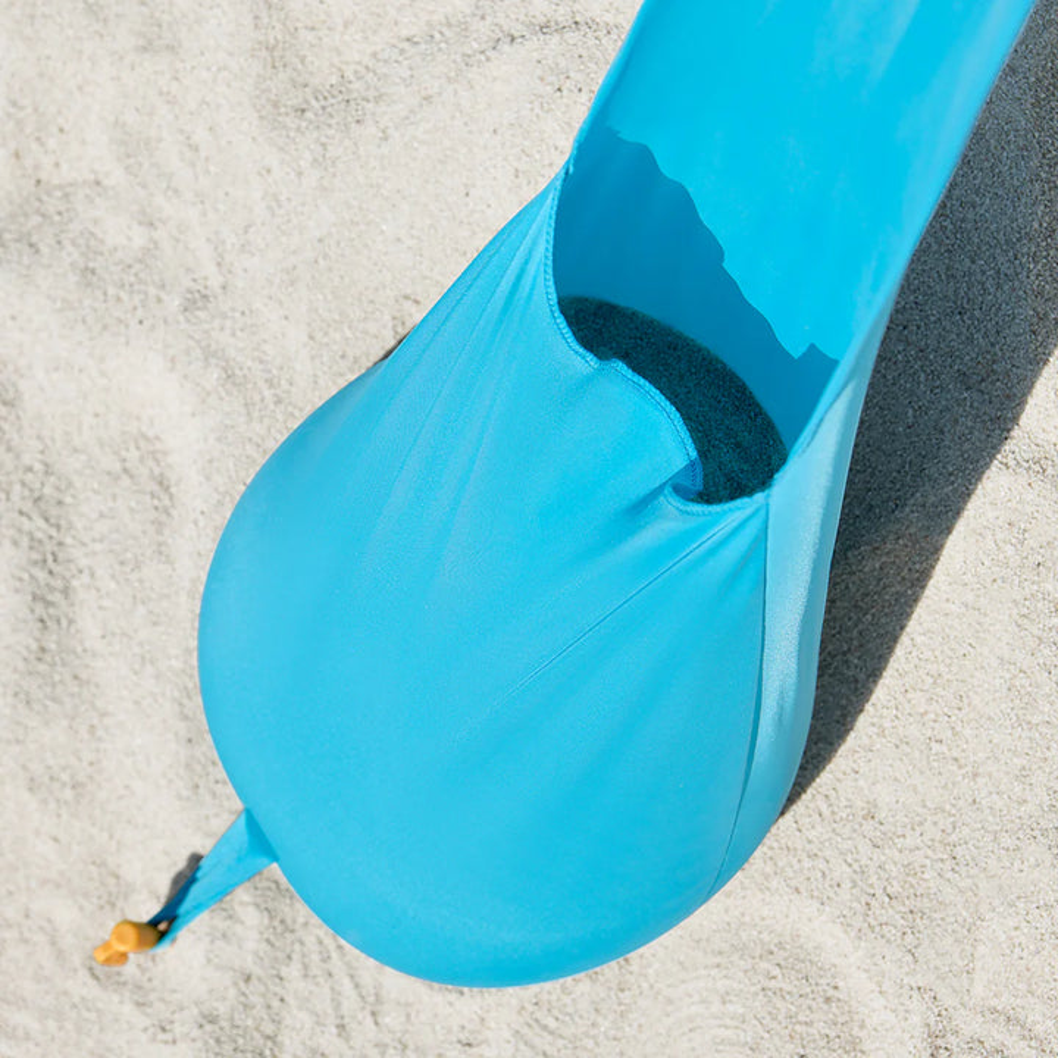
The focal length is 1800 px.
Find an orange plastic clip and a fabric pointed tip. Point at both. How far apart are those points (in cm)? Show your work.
Orange plastic clip: at (127, 942), depth ≈ 80.1 cm
Fabric pointed tip: at (194, 892), depth ≈ 81.2 cm
Gap across the image ≈ 3.5 cm
Depth gap = 81.2 − 80.1 = 1.1 cm
Total distance = √(gap across the image² + depth gap²) = √(3.5² + 1.1²) = 3.7 cm
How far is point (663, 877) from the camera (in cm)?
72.3
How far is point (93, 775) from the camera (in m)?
0.872
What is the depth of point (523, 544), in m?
0.659
